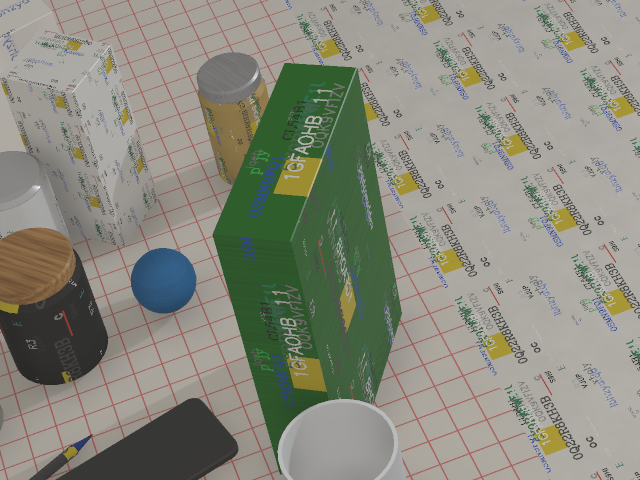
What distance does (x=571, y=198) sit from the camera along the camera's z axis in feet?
9.017

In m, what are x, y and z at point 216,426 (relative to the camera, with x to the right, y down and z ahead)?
(-0.084, 0.152, 1.453)

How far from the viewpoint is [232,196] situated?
124.5 centimetres

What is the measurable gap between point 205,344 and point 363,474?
8.47 inches

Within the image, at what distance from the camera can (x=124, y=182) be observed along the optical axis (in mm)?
1600

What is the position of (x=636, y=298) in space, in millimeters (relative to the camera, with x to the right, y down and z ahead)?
(458, 85, 2590)

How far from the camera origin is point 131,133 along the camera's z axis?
5.222 ft

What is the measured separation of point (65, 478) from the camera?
1440 millimetres

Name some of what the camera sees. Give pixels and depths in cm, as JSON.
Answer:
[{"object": "jar", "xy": [48, 308], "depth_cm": 145.0}, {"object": "box", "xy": [82, 133], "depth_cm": 152.5}]

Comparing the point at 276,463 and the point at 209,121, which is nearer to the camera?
the point at 276,463

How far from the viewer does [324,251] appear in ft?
4.209

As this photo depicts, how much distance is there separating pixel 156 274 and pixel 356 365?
221mm

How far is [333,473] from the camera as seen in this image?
1380mm

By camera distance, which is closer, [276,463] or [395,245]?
[276,463]

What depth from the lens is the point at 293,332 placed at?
1.279m

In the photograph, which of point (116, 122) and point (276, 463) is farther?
point (116, 122)

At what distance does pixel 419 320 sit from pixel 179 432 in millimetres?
224

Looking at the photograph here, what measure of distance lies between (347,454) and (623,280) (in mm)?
1323
